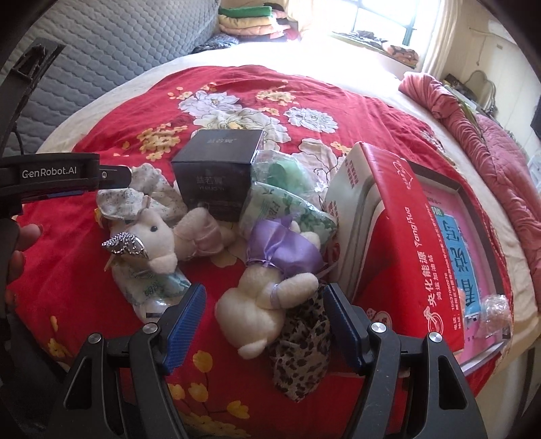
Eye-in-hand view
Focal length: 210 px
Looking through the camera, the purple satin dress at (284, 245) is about 140 mm away.
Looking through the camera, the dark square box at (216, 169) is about 167 mm away.
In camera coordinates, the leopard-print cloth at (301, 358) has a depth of 114 mm.
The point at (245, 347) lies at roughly 110 mm from the camera.
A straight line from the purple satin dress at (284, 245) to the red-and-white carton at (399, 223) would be 78 mm long.
